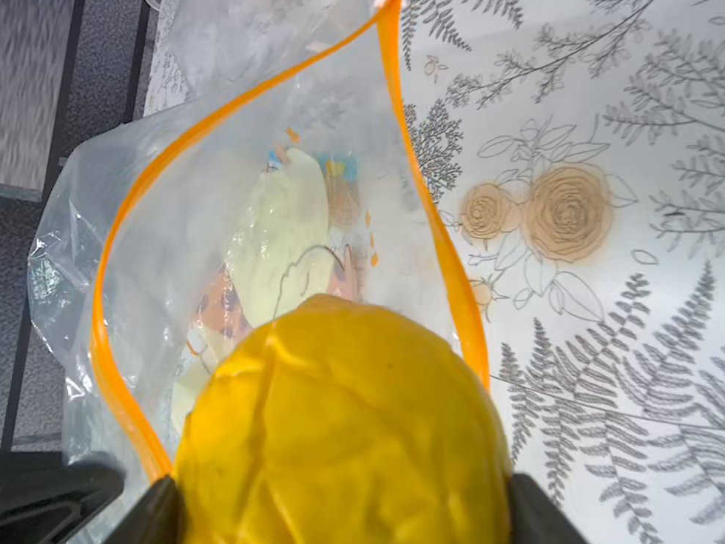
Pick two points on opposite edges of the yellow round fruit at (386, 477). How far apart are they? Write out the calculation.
Physical size: about 5.6 cm
Edge pixels: (176, 477), (507, 477)
Size in the image = 507 - 176 = 331 px
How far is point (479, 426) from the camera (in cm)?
8.4
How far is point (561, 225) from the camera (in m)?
0.22
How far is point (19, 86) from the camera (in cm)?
64.1
